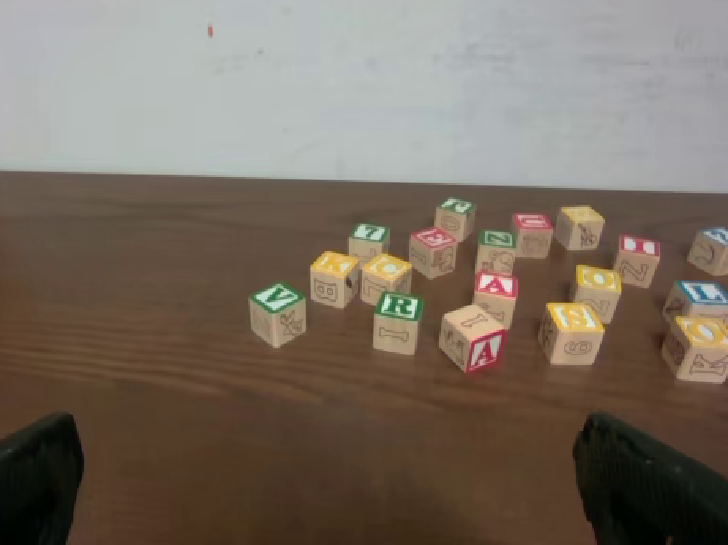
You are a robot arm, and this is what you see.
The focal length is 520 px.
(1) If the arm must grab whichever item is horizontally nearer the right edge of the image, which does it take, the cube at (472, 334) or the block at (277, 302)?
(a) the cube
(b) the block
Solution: (a)
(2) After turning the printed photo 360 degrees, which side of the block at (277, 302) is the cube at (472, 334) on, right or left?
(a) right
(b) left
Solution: (a)
